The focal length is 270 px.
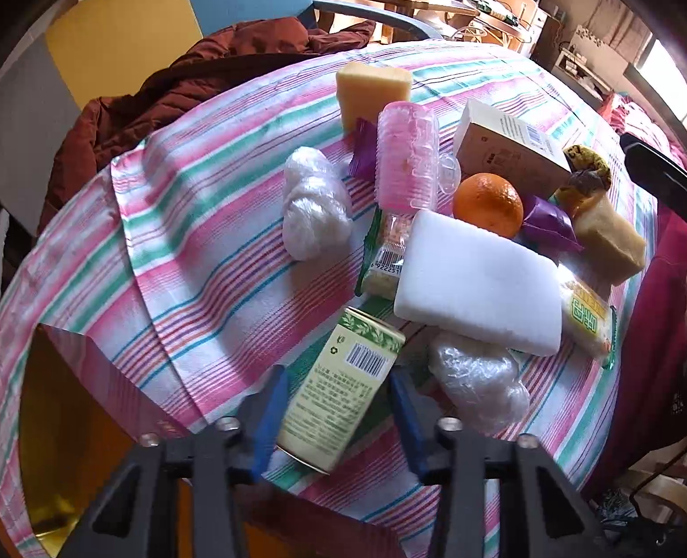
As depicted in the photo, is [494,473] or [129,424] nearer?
[494,473]

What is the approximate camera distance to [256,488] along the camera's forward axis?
0.117 m

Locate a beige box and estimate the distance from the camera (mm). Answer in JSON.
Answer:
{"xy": [508, 145], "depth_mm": 164}

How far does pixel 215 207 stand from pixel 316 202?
91mm

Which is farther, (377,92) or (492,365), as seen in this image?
(377,92)

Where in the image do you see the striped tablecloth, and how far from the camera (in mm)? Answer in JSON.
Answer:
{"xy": [189, 237], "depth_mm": 175}

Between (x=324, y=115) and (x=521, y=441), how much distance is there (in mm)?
273

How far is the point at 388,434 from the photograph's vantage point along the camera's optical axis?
5.06 inches

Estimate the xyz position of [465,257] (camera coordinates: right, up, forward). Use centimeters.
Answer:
(6.0, 1.1, 12.4)

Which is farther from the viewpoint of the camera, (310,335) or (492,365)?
(310,335)

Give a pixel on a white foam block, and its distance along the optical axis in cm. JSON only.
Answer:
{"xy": [477, 282], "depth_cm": 12.0}

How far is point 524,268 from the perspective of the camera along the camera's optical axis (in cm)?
12.4

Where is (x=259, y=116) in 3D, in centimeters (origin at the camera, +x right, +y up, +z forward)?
(-8.0, 16.1, 22.4)

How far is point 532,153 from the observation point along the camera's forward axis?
0.159 metres

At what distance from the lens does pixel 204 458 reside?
55 millimetres

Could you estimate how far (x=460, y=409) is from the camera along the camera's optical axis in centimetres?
11.7

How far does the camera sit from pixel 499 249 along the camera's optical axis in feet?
0.418

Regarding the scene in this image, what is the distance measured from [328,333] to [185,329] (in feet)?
0.303

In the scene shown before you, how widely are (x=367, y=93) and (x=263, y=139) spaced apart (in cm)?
9.7

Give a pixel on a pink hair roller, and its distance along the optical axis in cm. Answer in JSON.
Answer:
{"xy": [406, 156], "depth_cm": 13.3}

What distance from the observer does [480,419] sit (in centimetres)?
11.2
